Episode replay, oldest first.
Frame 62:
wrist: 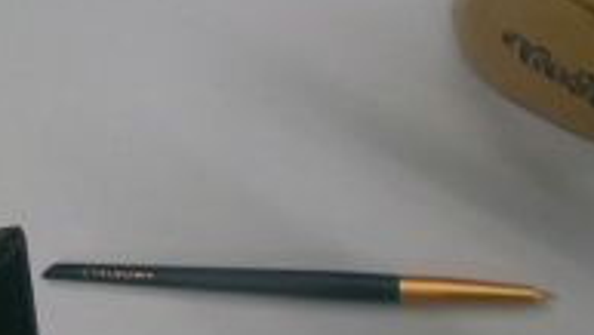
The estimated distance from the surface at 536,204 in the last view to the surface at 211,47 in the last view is 116mm.
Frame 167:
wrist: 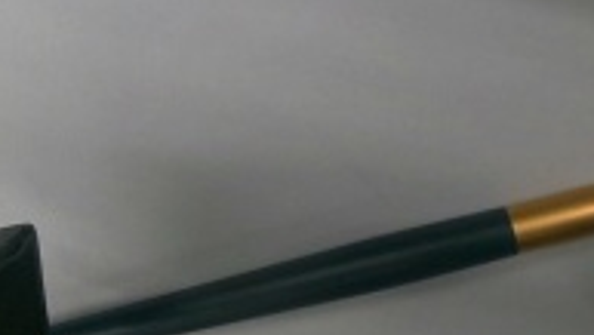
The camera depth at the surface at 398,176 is 104mm.
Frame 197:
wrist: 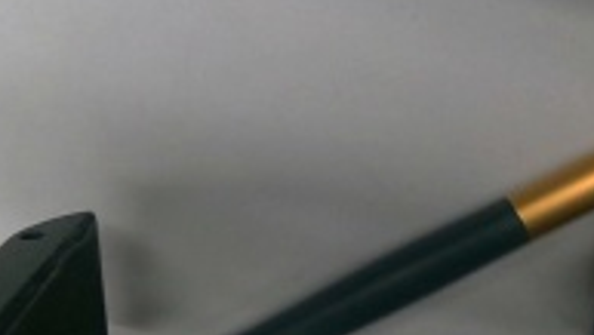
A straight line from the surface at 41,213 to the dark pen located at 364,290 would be 52mm long.
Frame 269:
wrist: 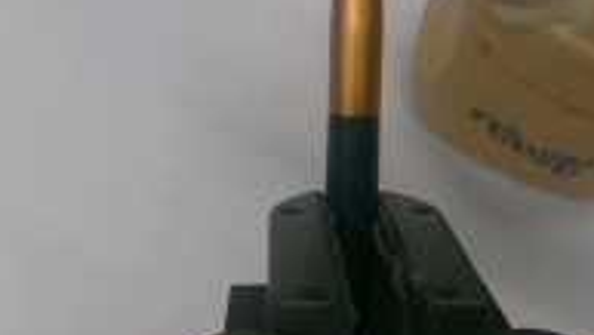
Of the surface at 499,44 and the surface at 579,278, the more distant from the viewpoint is the surface at 579,278.
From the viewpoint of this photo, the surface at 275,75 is 224mm away.
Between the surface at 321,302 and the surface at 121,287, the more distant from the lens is the surface at 121,287.
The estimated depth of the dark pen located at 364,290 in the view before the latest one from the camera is 100mm.
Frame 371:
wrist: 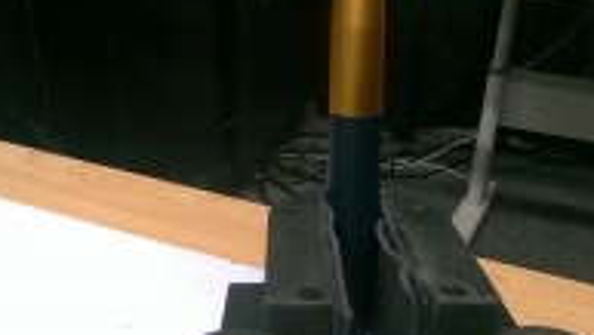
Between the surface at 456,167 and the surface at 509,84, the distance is 469mm.
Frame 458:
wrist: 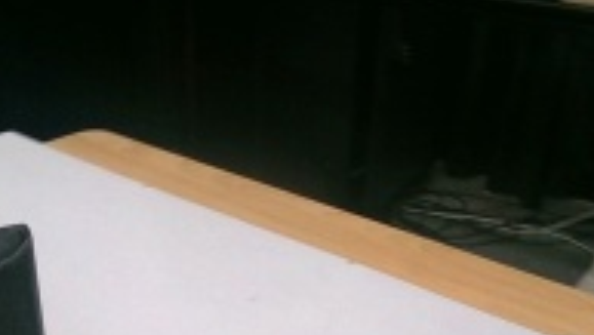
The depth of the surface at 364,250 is 502mm.
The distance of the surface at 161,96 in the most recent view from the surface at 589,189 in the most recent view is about 1313mm.
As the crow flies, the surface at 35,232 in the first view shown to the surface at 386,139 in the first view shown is 116mm.
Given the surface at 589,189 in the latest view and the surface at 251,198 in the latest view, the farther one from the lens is the surface at 589,189 in the latest view.
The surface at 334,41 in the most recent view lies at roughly 1544mm from the camera.
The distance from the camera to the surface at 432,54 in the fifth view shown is 2019mm.
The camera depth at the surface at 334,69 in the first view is 217mm.
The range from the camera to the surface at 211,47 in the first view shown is 229mm.
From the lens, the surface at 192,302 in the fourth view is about 202mm away.
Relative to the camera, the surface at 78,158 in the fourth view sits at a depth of 217mm.
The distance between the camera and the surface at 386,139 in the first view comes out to 204mm.
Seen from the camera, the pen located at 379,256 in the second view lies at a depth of 102mm.
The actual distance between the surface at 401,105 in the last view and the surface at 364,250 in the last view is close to 1293mm.
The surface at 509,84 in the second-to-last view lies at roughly 1640mm from the camera.
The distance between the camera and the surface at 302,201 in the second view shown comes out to 107mm.
